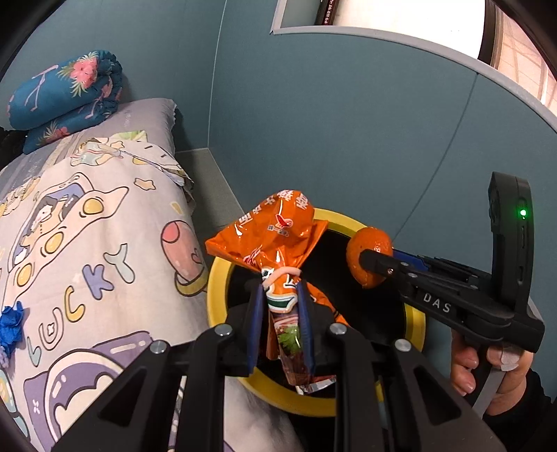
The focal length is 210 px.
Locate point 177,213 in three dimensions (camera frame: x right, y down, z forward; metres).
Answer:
(-0.196, -0.044, 0.381)

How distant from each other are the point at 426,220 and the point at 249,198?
31.56 inches

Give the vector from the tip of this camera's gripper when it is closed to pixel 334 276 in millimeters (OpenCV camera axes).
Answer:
(91, 30, 206)

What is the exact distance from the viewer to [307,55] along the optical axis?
0.415m

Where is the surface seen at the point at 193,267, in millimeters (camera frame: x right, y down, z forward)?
(-131, 48, 307)

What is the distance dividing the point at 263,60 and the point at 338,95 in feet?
1.424

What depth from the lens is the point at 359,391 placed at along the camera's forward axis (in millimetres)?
45

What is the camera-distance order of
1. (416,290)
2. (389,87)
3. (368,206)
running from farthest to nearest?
(368,206) > (389,87) > (416,290)

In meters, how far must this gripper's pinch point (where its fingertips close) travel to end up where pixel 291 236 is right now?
0.036

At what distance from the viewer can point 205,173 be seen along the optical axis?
1287 millimetres

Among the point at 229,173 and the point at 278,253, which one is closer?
the point at 278,253

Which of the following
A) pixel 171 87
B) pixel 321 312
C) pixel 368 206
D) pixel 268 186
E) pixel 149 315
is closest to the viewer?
pixel 321 312

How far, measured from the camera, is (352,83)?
0.348 meters

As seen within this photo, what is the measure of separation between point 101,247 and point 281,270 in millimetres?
283

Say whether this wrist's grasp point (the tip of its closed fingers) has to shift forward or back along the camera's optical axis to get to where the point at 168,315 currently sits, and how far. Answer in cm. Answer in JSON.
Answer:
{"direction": "forward", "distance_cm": 9.2}

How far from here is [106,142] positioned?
426 millimetres

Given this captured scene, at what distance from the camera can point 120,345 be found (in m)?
0.164

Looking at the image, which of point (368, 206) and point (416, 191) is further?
point (368, 206)

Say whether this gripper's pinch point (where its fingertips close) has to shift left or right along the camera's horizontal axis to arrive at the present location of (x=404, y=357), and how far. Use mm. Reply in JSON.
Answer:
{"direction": "right", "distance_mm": 44}

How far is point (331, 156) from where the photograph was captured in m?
0.473

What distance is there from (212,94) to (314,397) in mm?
1635

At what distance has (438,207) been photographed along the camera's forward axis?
27.8 centimetres

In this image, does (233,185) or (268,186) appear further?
(233,185)

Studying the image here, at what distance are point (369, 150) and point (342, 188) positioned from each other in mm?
119

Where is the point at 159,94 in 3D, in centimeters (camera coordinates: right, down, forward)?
(-79.4, -94.7, 103.1)

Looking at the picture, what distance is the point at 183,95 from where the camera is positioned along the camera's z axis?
1129 mm

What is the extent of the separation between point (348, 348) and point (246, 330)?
0.039 meters
